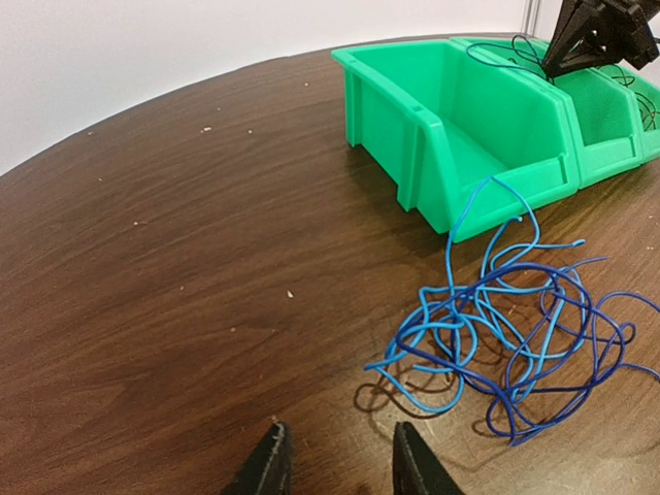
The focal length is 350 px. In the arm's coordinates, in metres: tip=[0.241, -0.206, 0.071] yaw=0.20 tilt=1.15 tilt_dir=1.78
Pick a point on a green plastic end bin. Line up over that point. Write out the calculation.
Green plastic end bin: at (493, 119)
Going straight down, the gripper lands at: (345, 463)
Offset right in the image: about 0.128 m
Offset up in the image: about 0.238 m
Image right, in the arm's axes = (cos(yaw), sin(yaw)) = (cos(0.20), sin(0.20)) = (0.980, 0.199)
Image up, in the arm's axes = (-sin(yaw), cos(yaw)) = (-0.199, 0.980)
Move = offset right * image right + offset up * image up = 0.128 * (0.980, 0.199) + 0.238 * (-0.199, 0.980) = (0.078, 0.259) m
Goal = tip + move = (0.241, -0.206) + (0.078, 0.259) = (0.319, 0.053) m
Distance to move = sqrt(0.078^2 + 0.259^2) = 0.270 m
Already lined up (within 0.02 m)? 0.270 >= 0.02, so no
